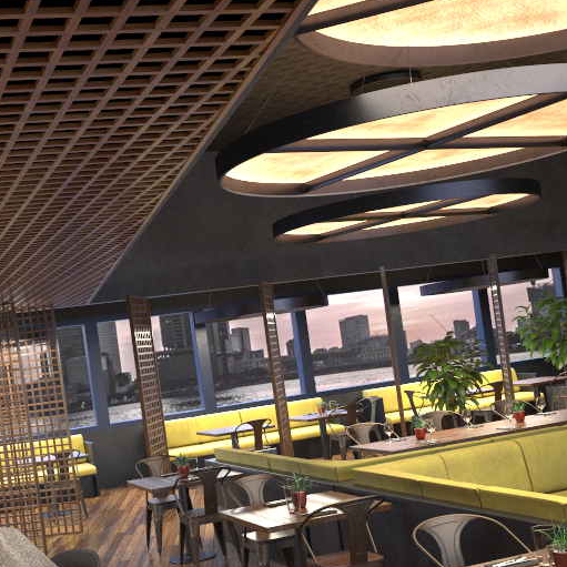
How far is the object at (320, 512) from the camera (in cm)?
639.9
